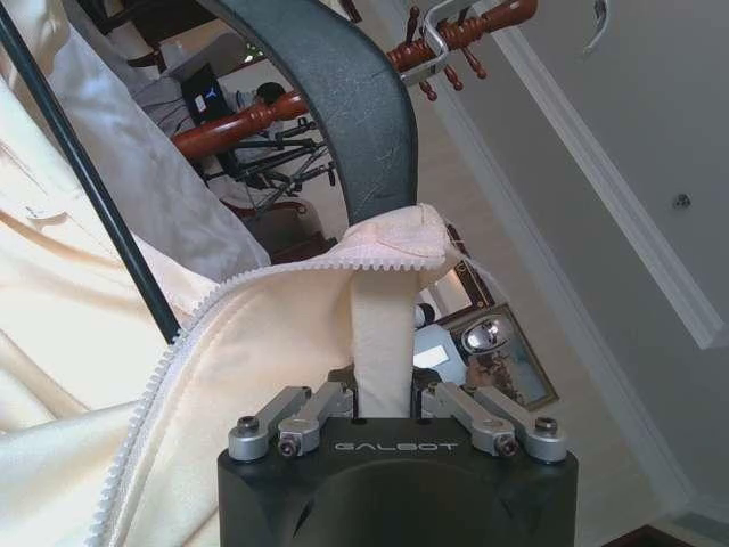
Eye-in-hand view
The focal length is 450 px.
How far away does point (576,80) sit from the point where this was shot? 8.7 feet
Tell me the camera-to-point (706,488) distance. 9.5 feet
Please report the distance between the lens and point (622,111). 7.9 feet
